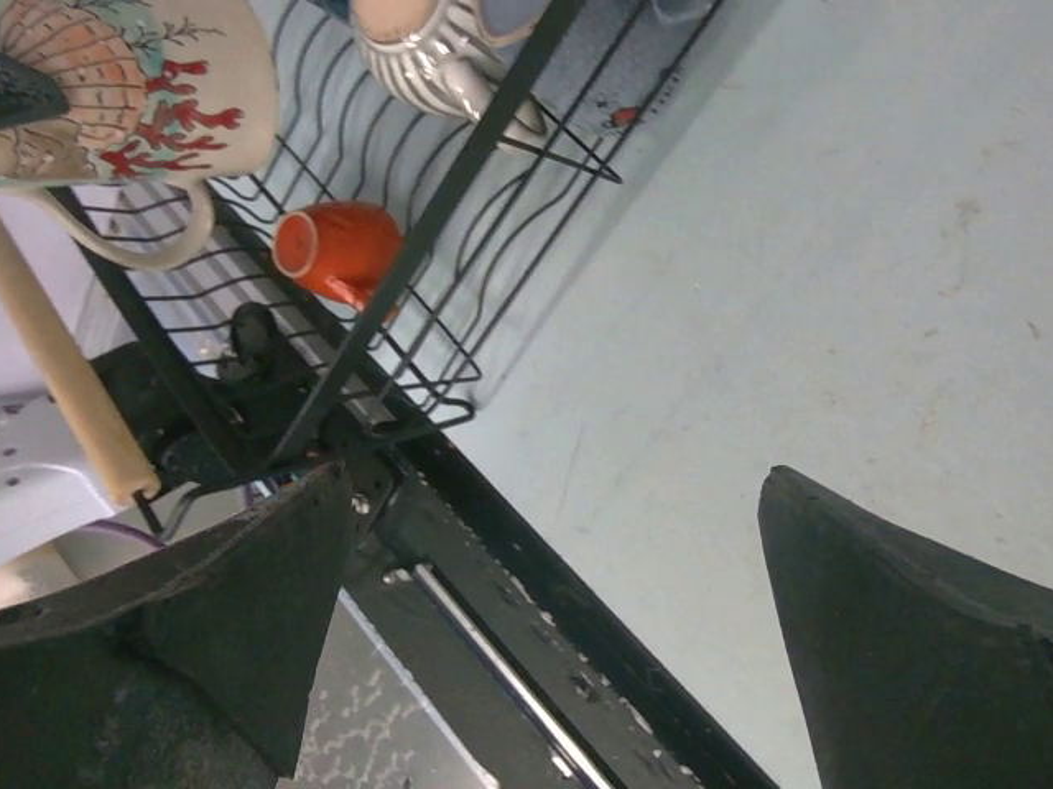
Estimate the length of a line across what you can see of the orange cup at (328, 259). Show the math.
Physical size ≈ 5.8 cm
Endpoints: (314, 291), (354, 203)
Size in the image = √((354 - 314)² + (291 - 203)²) = 97 px
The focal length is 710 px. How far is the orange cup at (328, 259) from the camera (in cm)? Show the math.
Depth = focal length × physical size / size in the image = 710 × 5.8 / 97 = 42.5 cm
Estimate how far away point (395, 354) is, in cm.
47.0
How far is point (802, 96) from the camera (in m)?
0.327
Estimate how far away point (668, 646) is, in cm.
38.5
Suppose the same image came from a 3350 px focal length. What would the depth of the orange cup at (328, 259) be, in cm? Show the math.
Depth = focal length × physical size / size in the image = 3350 × 5.8 / 97 = 200.3 cm
